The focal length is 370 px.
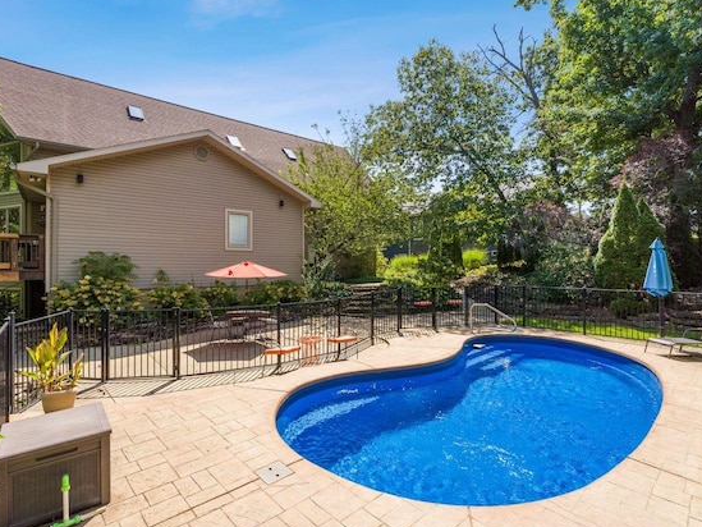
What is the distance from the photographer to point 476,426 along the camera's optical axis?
601 cm

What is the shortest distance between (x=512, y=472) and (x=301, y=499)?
9.38 ft

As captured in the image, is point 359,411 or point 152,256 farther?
point 152,256

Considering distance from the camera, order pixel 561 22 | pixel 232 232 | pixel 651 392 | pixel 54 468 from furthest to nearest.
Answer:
pixel 561 22 → pixel 232 232 → pixel 651 392 → pixel 54 468

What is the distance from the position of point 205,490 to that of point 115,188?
10.7 metres

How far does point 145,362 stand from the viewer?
7.82 m

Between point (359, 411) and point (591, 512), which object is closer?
point (591, 512)

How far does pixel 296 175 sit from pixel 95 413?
15.6 meters

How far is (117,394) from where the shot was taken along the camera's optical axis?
5732 millimetres

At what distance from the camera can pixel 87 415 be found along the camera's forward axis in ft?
10.9

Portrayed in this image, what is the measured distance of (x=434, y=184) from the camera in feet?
59.2

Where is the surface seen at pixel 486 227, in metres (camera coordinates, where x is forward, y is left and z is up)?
(17.24, -6.19, 1.67)

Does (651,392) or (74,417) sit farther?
(651,392)

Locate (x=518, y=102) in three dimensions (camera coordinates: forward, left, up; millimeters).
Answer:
(19147, -8478, 8159)

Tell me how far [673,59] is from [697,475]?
1635cm

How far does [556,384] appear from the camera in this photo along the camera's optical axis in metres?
8.03

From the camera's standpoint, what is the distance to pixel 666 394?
20.3 feet

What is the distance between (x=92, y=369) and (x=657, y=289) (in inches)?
501

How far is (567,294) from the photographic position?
14505 mm

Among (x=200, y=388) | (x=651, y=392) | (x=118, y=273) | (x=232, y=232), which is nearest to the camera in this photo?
(x=200, y=388)

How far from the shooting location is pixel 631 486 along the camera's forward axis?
3622 mm

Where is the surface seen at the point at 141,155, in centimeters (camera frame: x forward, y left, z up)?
(1164, 671, 345)

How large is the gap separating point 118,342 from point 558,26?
2162 centimetres
